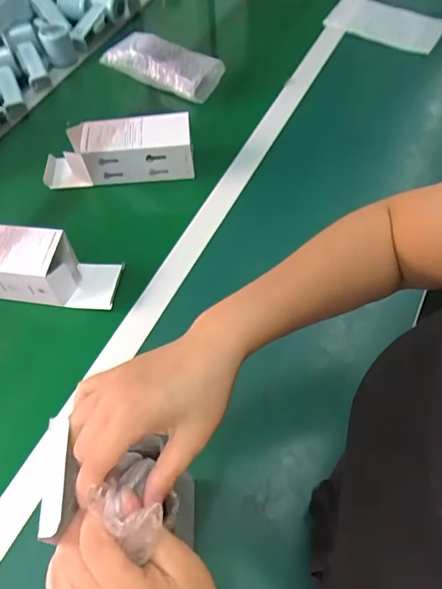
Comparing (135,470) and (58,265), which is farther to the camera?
(58,265)

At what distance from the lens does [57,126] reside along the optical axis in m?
0.930

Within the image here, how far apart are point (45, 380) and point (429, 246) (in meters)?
0.497

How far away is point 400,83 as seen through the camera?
1007 millimetres

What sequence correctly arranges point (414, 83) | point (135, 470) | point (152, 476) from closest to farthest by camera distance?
point (152, 476) → point (135, 470) → point (414, 83)

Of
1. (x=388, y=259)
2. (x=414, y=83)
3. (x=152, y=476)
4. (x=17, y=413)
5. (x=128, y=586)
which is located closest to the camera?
(x=128, y=586)

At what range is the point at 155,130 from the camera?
2.248 feet

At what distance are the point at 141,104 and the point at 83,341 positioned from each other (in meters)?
0.586

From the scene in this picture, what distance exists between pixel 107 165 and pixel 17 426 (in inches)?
15.44

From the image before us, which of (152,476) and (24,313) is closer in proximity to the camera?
(152,476)

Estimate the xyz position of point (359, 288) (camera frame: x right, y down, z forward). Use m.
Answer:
(0.108, -0.004, 0.354)

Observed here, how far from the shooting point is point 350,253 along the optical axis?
0.347m

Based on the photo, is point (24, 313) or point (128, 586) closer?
point (128, 586)

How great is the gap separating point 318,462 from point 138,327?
274mm

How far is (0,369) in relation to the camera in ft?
1.925

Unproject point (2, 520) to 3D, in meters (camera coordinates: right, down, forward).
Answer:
(-0.230, 0.239, 0.479)

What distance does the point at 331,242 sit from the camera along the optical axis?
35.4cm

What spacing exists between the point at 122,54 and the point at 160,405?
30.46 inches

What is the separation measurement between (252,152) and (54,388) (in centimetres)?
49.7

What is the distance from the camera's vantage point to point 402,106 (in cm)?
105.0

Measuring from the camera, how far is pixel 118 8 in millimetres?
972

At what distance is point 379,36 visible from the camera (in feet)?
3.137

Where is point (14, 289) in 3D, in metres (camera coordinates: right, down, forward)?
(-0.272, -0.006, 0.597)
